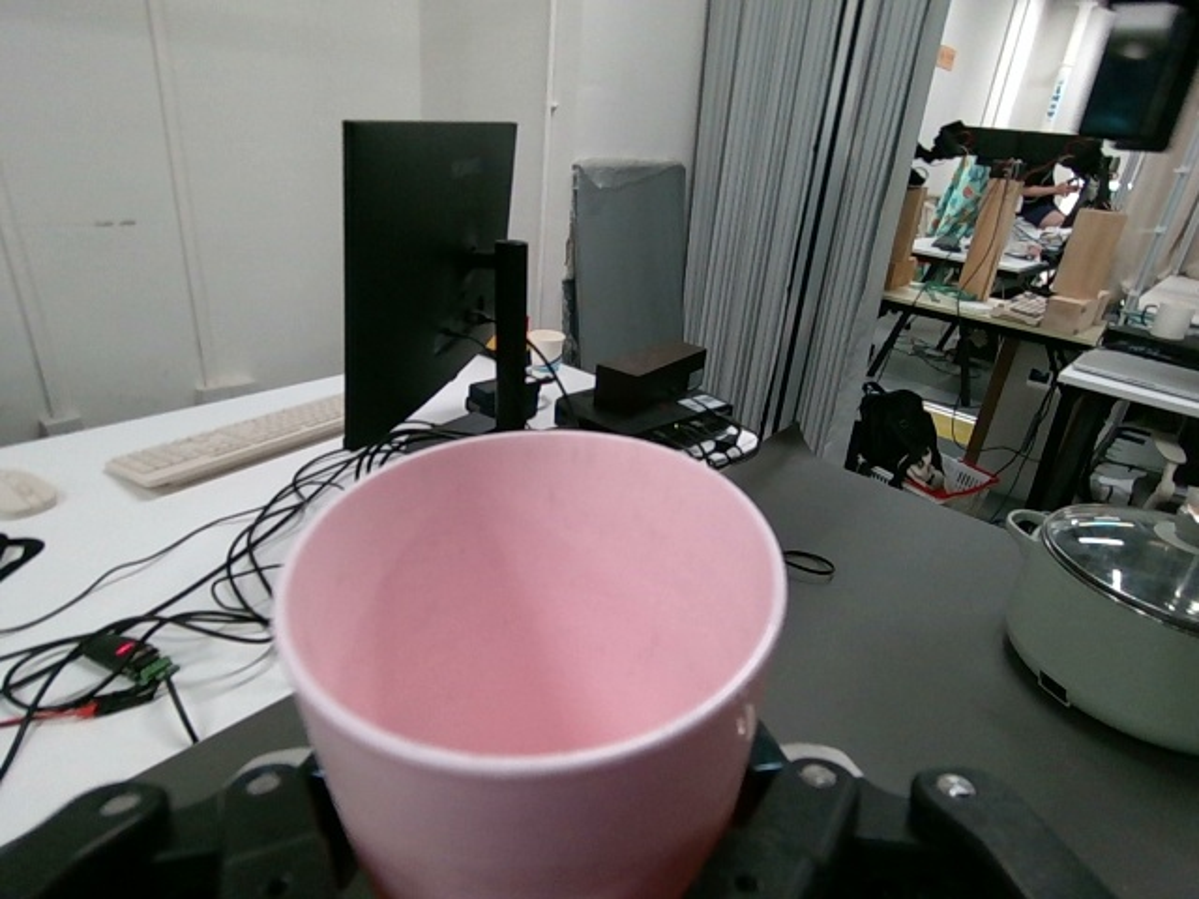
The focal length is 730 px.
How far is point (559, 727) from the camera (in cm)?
16.8
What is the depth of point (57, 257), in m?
1.68
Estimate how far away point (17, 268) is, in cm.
162.7
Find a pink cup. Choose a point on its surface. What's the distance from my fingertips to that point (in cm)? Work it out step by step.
Where the fingertips would meet: at (559, 732), depth ≈ 16.4 cm
Pink cup: at (527, 626), depth ≈ 15.7 cm
Forward = object depth - fingertip depth = 15.7 - 16.4 = -0.7 cm
Right of the fingertips ≈ -0.7 cm
Down from the fingertips ≈ -2.6 cm
Straight-line distance = √(forward² + right² + down²) = √((-0.7)² + (-0.7)² + (-2.6)²) = 2.8 cm
